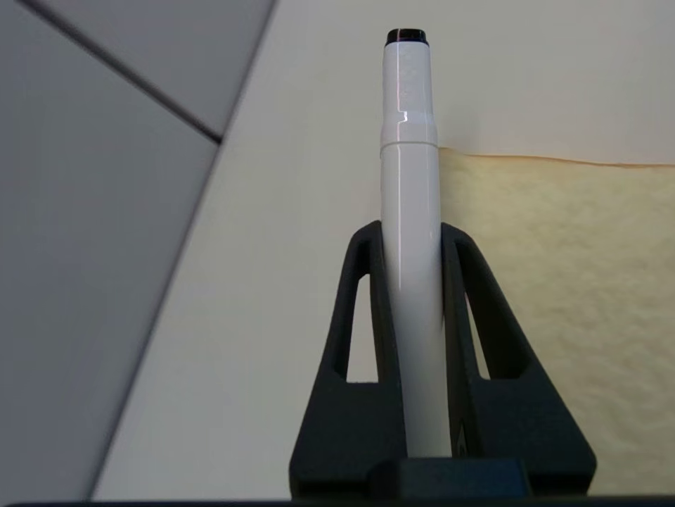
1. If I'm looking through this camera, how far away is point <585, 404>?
13.0 cm.
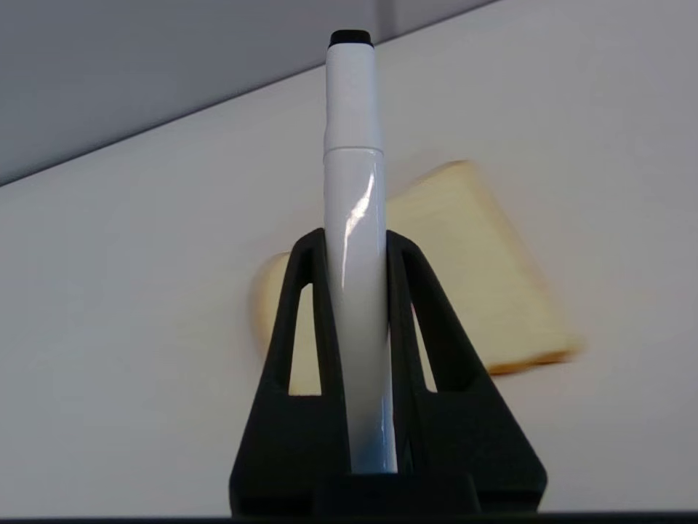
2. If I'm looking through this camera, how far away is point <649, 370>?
22.5 cm.
